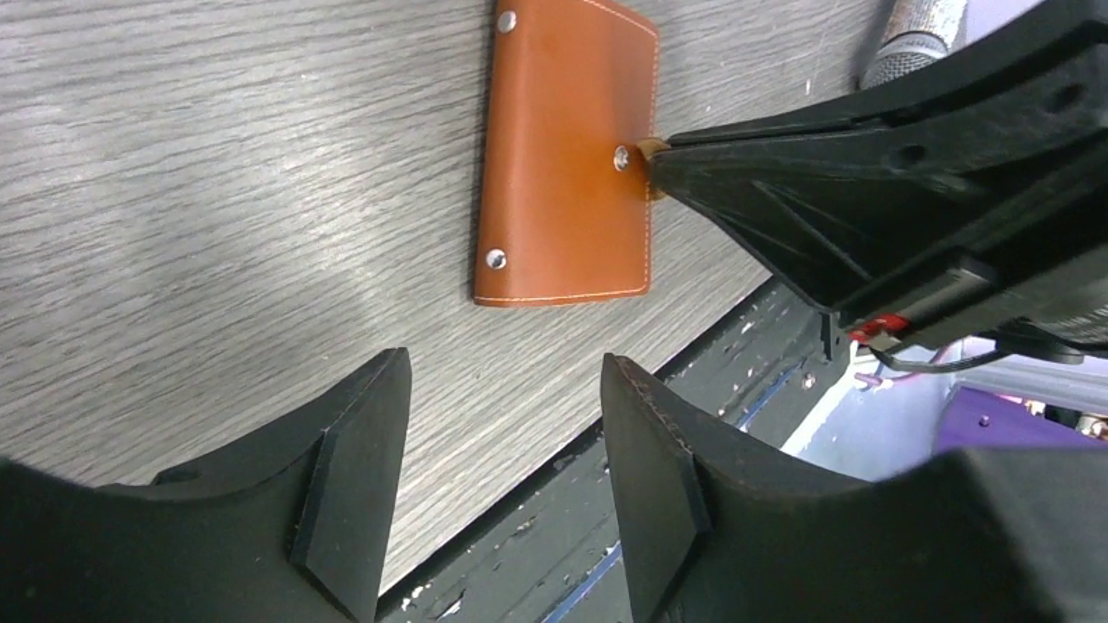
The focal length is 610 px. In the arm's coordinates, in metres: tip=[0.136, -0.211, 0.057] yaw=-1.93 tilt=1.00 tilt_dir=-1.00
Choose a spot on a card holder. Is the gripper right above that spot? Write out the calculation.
Card holder: at (565, 185)
Spot straight below the gripper: (396, 334)
Offset right in the image ≈ 0.057 m
Offset up in the image ≈ 0.046 m
Image right, in the arm's axes = (cos(yaw), sin(yaw)) = (cos(-1.93), sin(-1.93)) = (-0.352, -0.936)
Image up, in the arm's axes = (-sin(yaw), cos(yaw)) = (0.936, -0.352)
Move = offset right · image right + offset up · image up = 0.057 · (-0.352, -0.936) + 0.046 · (0.936, -0.352) = (0.023, -0.070) m
New position = tip + move = (0.136, -0.211) + (0.023, -0.070) = (0.159, -0.281) m
Length of the move = √(0.023² + (-0.070)²) = 0.074 m
Lined up (within 0.02 m)? 0.074 ≥ 0.02, so no
